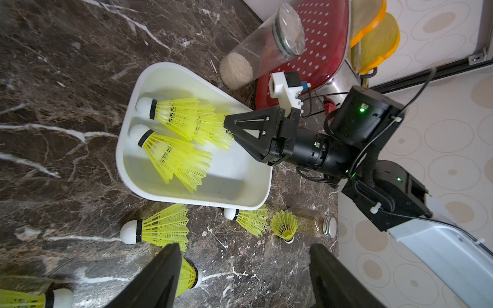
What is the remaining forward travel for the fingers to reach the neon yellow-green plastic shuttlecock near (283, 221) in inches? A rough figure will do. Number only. 9
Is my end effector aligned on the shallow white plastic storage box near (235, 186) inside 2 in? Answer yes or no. No
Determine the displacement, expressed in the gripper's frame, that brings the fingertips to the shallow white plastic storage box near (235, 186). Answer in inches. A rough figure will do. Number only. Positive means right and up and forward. -1, -5, 9
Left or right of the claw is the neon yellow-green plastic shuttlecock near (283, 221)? right
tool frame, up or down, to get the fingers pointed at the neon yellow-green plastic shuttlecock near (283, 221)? down
